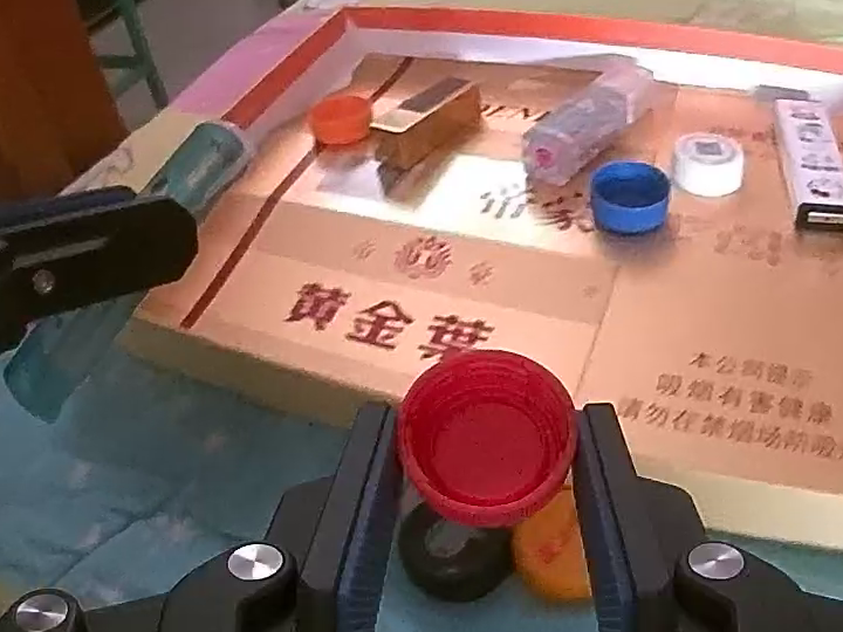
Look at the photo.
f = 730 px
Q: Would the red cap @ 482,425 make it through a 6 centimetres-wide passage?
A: yes
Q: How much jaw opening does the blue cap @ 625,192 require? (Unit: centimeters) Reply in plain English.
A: To fit around the blue cap @ 625,192, the fingers should spread 2.9 centimetres.
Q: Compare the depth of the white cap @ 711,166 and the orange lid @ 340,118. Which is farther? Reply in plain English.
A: From the camera's viewpoint, the farther of the white cap @ 711,166 and the orange lid @ 340,118 is the orange lid.
